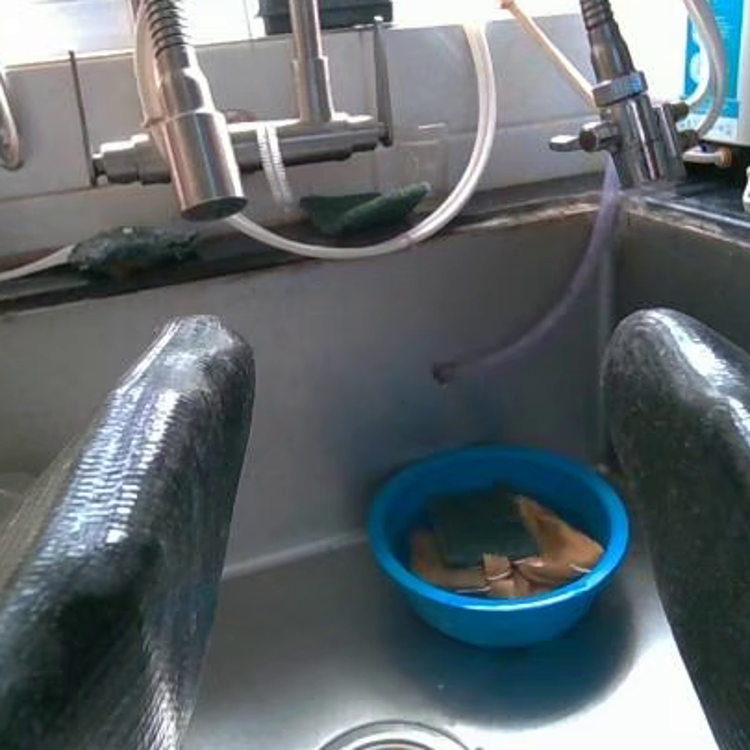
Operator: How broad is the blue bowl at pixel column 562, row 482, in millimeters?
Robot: 154 millimeters
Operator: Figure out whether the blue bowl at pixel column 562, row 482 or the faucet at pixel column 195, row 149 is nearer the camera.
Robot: the faucet
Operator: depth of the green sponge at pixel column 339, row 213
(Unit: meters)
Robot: 0.486 meters
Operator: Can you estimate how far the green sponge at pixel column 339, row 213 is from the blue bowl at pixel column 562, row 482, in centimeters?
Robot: 23.6 centimeters
